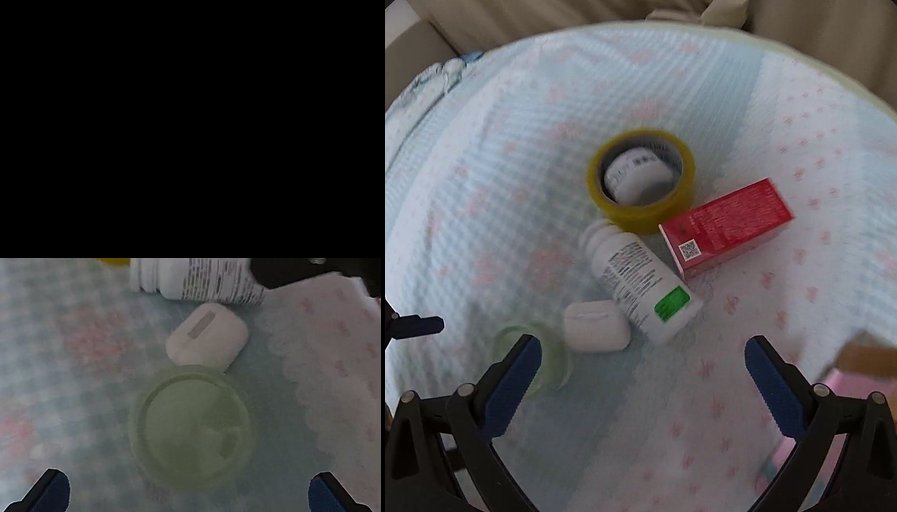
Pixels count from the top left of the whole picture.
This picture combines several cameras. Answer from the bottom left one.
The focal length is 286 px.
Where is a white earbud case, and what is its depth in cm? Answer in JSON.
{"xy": [207, 336], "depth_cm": 17.8}
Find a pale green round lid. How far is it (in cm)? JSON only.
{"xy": [192, 430], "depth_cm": 16.5}
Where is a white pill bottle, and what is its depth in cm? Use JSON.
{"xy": [197, 270], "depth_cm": 17.7}
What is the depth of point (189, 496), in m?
0.160
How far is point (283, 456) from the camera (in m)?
0.175
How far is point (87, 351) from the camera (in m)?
0.176
